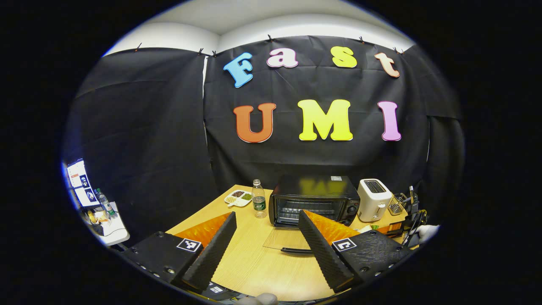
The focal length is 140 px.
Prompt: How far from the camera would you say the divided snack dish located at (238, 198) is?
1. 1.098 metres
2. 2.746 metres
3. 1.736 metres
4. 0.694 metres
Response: 4

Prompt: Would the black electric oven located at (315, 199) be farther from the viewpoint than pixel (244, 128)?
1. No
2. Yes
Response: 1

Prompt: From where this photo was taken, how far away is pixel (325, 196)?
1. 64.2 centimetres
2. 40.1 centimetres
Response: 2

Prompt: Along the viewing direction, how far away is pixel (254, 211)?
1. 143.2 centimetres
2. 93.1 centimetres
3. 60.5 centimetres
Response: 3

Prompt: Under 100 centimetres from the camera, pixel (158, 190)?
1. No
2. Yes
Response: 2

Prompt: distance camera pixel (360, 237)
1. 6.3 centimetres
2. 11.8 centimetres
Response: 1

